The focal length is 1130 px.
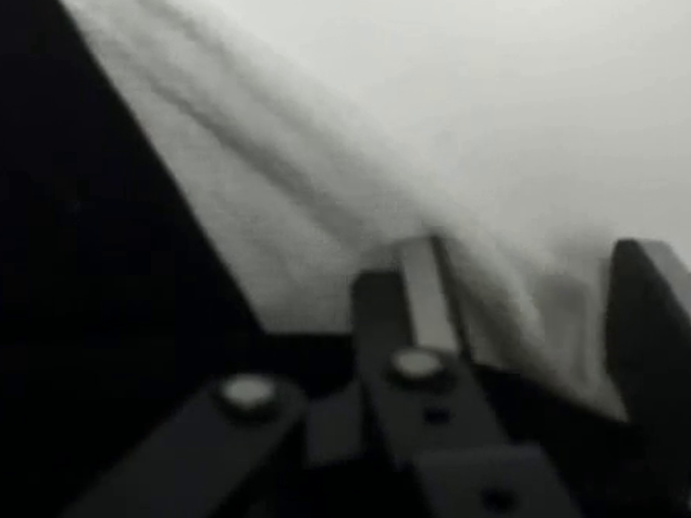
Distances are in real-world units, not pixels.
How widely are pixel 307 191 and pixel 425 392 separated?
63mm

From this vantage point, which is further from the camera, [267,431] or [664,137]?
[664,137]

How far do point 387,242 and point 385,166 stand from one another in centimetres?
1.2

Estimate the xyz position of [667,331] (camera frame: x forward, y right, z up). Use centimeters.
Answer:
(15.3, 4.3, -1.0)

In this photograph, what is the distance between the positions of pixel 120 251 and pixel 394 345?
58 millimetres

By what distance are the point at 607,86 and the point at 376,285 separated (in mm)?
52

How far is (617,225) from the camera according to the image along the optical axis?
0.596 feet

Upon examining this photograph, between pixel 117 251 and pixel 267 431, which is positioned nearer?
pixel 267 431

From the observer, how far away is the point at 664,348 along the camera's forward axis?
15.5 cm

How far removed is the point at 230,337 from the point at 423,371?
0.059 meters

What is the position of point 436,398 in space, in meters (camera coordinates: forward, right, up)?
(0.124, 0.010, -0.015)

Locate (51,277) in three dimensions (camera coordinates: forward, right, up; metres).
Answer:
(0.185, -0.048, -0.003)

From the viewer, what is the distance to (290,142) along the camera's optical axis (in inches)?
7.08

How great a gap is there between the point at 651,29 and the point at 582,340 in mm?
51

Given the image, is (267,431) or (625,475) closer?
(267,431)

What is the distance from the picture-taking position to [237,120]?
181 mm

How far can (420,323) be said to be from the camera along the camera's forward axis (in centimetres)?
14.3

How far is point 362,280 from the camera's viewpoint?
6.42 inches

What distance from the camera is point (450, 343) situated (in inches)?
5.37

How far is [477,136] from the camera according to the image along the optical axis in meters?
0.183

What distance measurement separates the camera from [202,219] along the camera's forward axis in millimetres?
182
